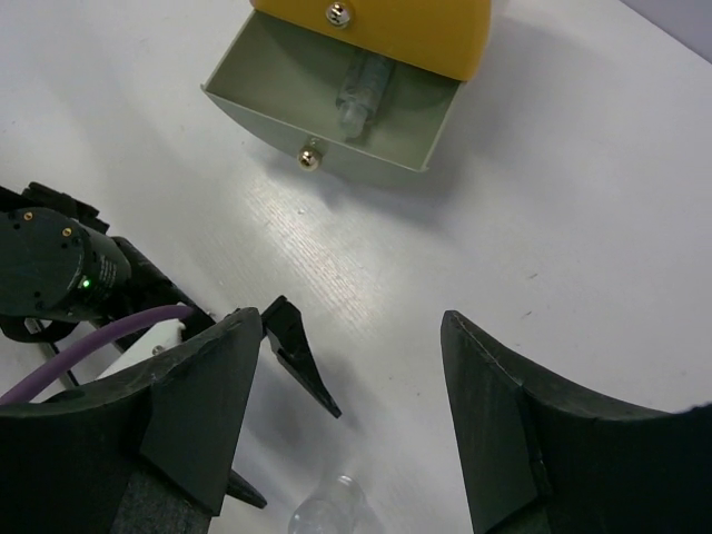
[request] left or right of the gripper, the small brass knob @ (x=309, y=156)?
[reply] left
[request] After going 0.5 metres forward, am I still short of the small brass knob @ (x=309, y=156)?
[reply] no
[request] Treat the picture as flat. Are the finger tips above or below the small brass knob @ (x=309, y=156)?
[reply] below
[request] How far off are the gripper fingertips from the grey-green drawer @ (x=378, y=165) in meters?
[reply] 0.245
